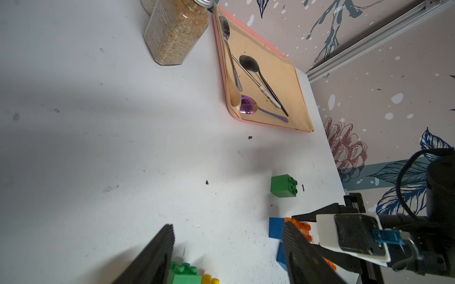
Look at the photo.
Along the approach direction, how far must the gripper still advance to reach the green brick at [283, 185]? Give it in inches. around 7.0 in
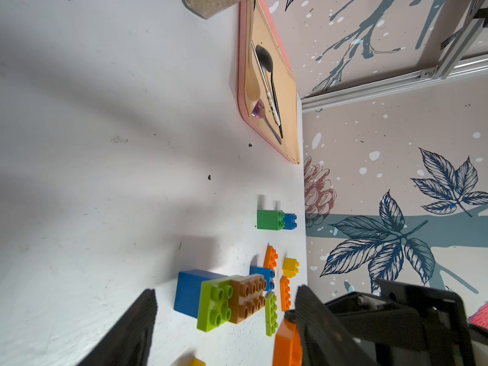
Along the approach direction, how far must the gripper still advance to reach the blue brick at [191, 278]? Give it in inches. around 2.8 in
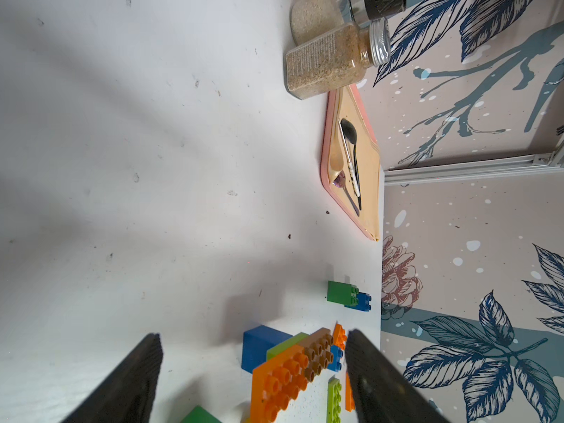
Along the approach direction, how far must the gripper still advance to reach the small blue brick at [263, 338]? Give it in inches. around 3.4 in
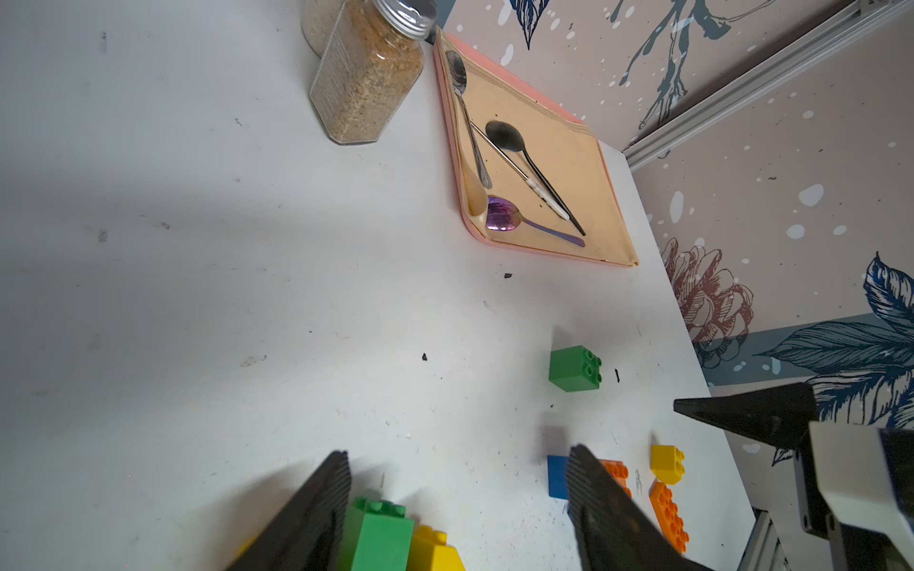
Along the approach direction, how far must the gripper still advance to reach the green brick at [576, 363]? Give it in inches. around 7.5 in
